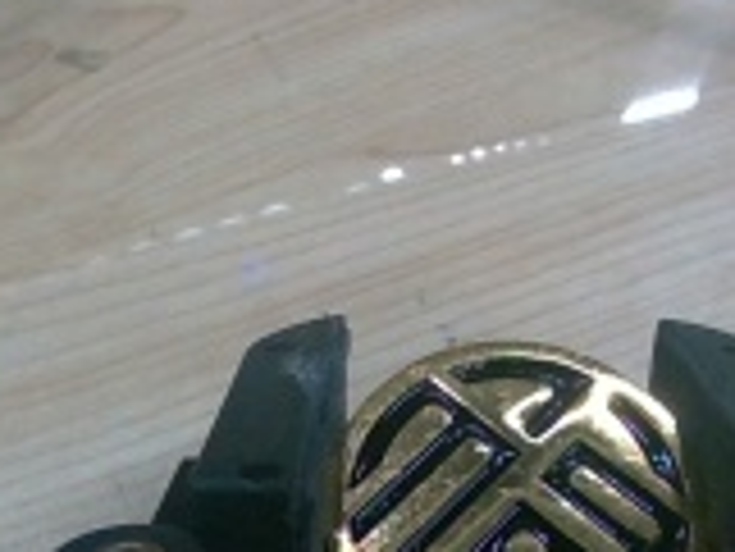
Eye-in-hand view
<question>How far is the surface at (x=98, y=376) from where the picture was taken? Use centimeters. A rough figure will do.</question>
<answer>15 cm</answer>
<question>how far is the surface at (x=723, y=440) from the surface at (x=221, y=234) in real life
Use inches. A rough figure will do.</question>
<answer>4 in</answer>
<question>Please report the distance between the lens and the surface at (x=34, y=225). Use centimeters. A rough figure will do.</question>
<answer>16 cm</answer>
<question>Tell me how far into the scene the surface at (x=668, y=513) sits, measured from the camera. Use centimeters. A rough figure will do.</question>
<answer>8 cm</answer>
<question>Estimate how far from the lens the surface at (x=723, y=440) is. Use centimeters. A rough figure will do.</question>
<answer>8 cm</answer>
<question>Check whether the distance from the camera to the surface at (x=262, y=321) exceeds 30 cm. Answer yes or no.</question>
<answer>no</answer>
